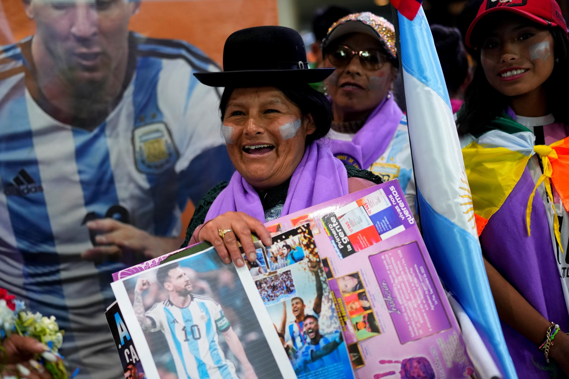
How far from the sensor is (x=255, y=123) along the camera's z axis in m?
1.80

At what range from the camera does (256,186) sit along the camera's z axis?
6.22 feet

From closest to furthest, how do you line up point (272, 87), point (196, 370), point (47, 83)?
point (196, 370) < point (272, 87) < point (47, 83)

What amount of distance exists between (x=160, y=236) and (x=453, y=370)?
1818 mm

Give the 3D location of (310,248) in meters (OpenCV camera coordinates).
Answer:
(0.07, 0.16, 1.55)

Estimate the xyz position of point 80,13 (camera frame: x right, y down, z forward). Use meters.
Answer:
(-1.02, -0.88, 2.73)

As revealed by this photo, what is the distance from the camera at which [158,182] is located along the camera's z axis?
292cm

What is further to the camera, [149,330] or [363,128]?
[363,128]

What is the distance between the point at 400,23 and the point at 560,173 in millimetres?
890

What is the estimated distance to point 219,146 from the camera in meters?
3.03

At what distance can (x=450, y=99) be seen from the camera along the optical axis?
12.2ft

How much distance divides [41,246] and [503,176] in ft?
7.02

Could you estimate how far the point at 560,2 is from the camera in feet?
32.8

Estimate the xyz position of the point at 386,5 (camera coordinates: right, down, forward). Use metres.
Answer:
(2.20, -3.99, 12.25)

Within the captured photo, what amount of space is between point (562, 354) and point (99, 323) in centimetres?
207

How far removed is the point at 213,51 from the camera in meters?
2.99

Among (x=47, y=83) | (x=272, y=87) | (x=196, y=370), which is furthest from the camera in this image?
(x=47, y=83)

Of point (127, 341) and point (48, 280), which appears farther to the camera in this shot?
point (48, 280)

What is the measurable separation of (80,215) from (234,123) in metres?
1.35

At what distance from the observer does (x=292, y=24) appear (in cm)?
1046

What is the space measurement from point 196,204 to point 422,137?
5.34 ft

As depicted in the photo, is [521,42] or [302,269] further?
[521,42]

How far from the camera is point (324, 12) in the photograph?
3.87 m
